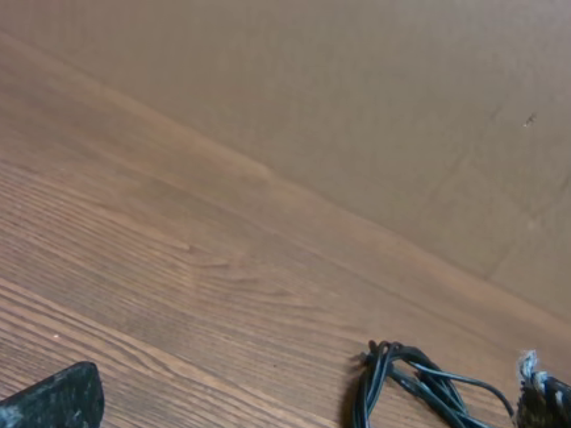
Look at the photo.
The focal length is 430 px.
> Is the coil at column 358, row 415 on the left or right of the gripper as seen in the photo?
right
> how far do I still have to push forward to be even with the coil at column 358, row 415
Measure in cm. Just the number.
14.5
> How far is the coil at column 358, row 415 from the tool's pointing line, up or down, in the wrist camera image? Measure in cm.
down 17.4
